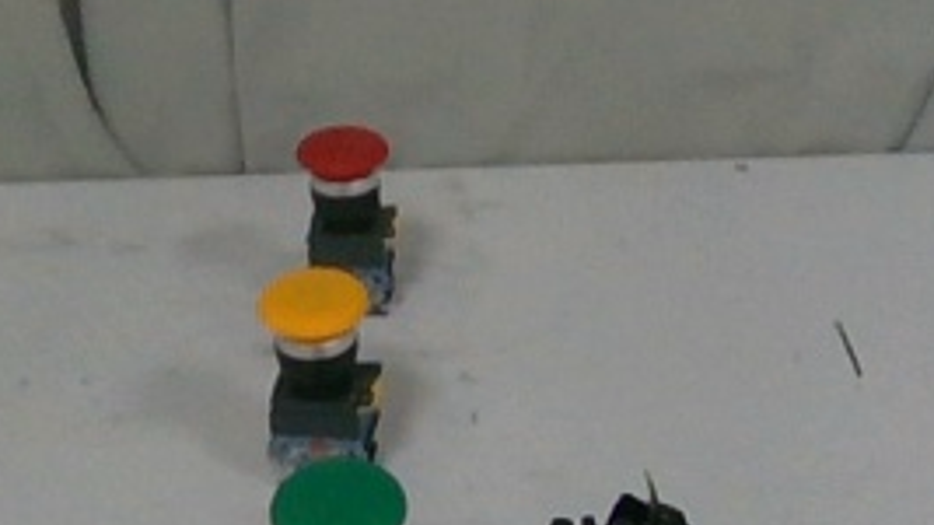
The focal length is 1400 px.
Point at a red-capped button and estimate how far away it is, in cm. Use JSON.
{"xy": [348, 148], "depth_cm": 57.4}
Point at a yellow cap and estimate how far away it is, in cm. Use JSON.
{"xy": [309, 306], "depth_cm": 48.2}
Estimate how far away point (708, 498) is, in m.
0.498
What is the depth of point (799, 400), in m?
0.543
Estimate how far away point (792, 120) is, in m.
0.689
